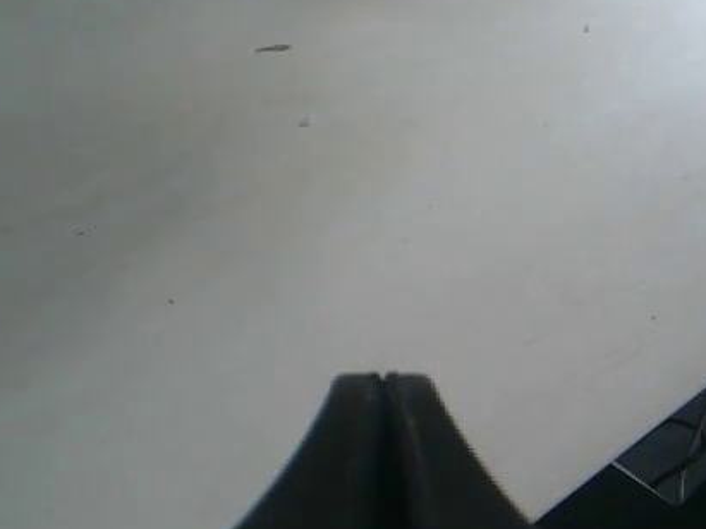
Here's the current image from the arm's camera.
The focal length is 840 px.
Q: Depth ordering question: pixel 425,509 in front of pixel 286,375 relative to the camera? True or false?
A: true
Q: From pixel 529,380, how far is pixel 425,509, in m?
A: 0.276 m
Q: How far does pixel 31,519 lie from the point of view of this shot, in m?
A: 0.288 m
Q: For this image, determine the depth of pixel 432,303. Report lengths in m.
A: 0.341 m
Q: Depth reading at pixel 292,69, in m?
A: 0.334 m
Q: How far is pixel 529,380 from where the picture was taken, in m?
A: 0.350 m
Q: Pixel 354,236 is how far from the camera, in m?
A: 0.334 m
